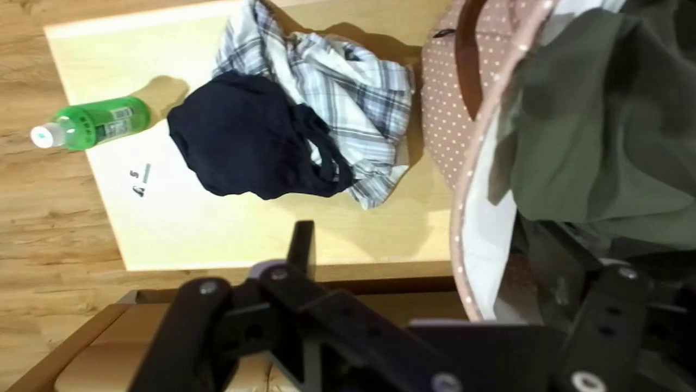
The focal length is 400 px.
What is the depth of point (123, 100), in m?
0.684
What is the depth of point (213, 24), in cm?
66.2
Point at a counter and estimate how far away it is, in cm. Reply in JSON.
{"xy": [179, 240], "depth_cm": 81.8}
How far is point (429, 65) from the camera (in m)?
0.562
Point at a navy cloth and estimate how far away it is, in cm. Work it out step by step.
Pixel: (239, 136)
Edges: (216, 77), (285, 194)
Span in pixels = √((285 − 216)² + (194 − 77)²) = 136 px
True span ≈ 22.2 cm
Depth = focal length × true span ÷ span in pixels = 400 × 22.2 ÷ 136 = 65.3 cm
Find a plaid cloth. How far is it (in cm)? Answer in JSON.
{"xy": [353, 98], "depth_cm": 60.8}
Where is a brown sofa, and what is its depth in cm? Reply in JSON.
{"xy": [103, 354], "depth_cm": 107.1}
